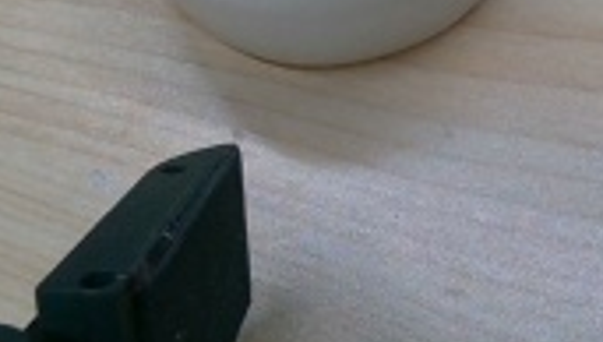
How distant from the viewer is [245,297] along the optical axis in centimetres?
10.9

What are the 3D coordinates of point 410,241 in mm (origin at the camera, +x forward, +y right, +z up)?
(113, 16, -10)

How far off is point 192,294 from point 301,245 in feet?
0.120

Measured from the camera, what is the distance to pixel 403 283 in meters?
0.110

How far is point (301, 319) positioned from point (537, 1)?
6.9 centimetres

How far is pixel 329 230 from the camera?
116 mm

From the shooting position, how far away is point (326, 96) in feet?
0.419

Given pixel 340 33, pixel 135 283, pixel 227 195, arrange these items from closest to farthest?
pixel 135 283 → pixel 227 195 → pixel 340 33

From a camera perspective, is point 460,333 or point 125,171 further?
point 125,171

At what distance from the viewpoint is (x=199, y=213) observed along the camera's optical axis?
3.23 inches

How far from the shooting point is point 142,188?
8.6cm

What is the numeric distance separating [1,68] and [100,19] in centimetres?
1.9

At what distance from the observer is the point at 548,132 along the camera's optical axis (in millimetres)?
117

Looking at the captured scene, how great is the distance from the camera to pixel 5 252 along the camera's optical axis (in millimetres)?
124

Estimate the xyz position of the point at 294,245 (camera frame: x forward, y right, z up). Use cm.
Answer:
(11.6, -0.1, -1.1)

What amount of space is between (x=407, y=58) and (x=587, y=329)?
0.177 feet

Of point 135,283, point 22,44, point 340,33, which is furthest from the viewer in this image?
point 22,44

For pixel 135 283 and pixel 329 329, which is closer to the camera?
pixel 135 283

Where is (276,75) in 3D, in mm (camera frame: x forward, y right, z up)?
(132, -4, 16)

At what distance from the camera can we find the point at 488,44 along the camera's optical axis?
12.8 cm

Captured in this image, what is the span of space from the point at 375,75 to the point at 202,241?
0.056 metres

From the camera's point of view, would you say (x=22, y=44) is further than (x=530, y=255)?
Yes

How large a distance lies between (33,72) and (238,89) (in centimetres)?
3.7
